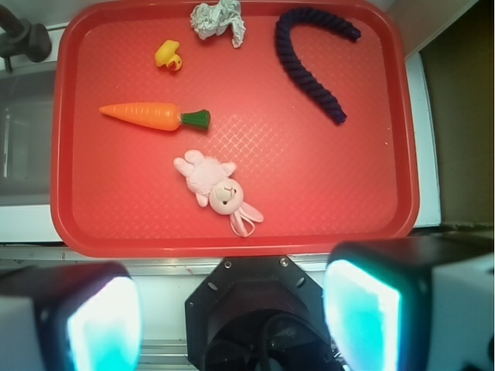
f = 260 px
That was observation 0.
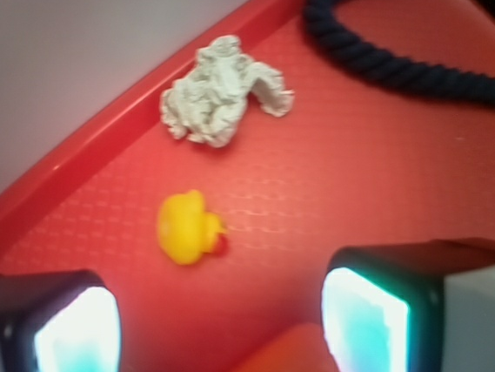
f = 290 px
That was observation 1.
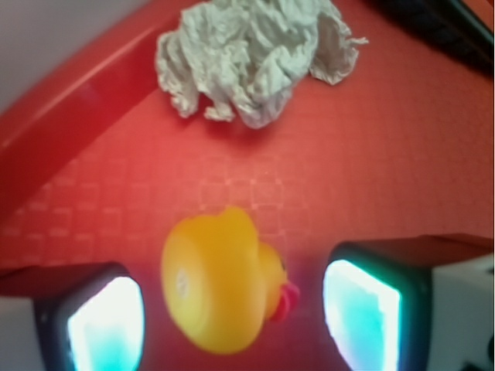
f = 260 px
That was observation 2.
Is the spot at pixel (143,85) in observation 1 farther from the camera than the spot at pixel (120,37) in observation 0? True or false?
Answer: false
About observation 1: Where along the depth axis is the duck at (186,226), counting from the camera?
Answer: 12.0 cm
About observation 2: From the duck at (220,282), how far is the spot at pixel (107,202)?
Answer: 4.6 cm
